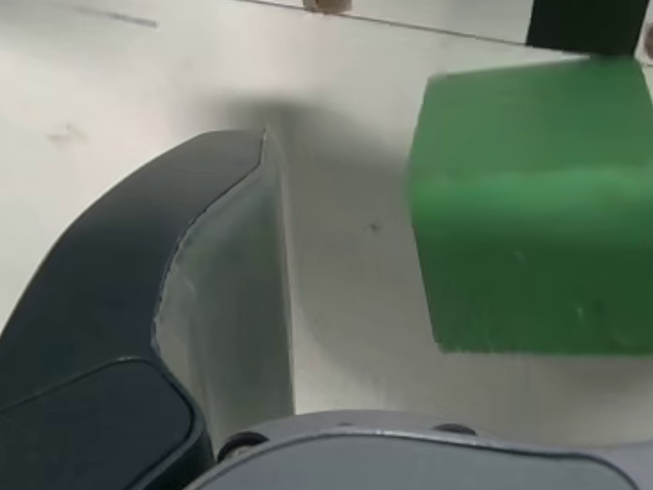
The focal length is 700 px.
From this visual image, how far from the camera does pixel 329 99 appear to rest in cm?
15.4

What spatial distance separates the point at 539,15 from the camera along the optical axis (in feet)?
0.439

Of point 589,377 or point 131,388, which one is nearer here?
point 131,388

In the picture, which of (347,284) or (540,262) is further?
(347,284)

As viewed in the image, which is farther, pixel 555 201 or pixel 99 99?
pixel 99 99

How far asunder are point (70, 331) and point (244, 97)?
92 millimetres

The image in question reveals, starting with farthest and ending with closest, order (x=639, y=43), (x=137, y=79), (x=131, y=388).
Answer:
(x=137, y=79) > (x=639, y=43) > (x=131, y=388)

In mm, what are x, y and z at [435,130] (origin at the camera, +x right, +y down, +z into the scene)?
(19, -21, 127)

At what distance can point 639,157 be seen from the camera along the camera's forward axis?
110mm

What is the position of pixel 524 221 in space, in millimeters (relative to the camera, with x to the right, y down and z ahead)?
(32, -4, 115)

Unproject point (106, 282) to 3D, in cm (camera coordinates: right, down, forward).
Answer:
(-2.7, 0.5, 8.4)

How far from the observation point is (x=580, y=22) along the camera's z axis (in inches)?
5.24

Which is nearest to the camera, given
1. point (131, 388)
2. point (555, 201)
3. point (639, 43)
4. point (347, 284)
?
point (131, 388)

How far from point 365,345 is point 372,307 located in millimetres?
15

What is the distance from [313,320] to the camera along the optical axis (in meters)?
0.199

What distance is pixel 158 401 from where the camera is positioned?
70mm

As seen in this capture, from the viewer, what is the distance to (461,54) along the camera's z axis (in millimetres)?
142

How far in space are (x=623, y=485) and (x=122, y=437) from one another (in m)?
0.044

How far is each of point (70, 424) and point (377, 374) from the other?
0.145m

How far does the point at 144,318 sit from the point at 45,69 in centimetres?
11.2

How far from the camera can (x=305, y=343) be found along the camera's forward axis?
0.205 metres

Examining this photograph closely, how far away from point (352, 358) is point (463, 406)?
0.035 meters

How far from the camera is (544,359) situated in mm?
189
